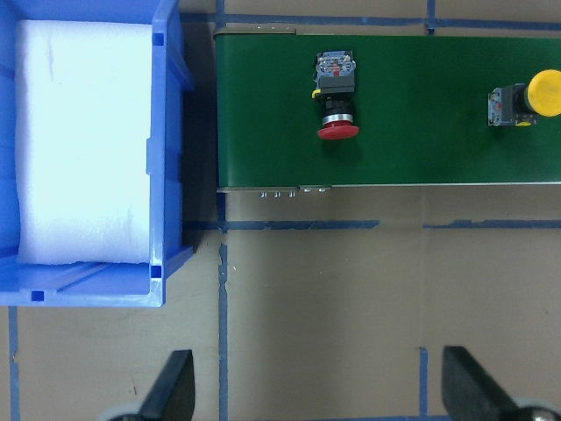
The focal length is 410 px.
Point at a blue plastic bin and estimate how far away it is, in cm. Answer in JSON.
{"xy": [79, 284], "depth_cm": 35.3}
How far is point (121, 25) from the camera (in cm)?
42.5
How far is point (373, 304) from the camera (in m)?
0.481
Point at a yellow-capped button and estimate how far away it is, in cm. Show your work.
Position in the image: (544, 88)
Edges: (543, 70), (543, 115)
Apparent size = 115 - 70 = 45 px
Real size ≈ 3.7 cm
Distance from the camera = focal length * real size / apparent size = 410 * 3.7 / 45 = 33.7 cm
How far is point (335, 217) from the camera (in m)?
0.475
